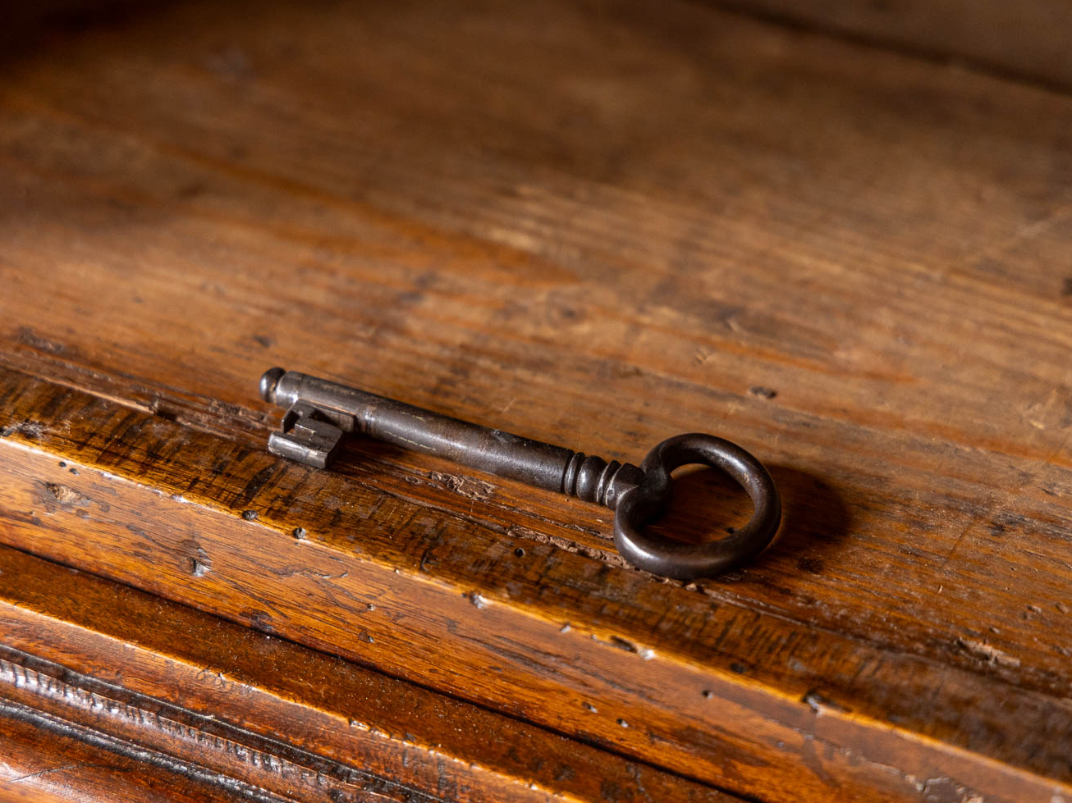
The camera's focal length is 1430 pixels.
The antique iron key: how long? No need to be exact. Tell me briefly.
9 centimetres end to end.
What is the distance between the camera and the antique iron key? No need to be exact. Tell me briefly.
Looks like 24 centimetres.
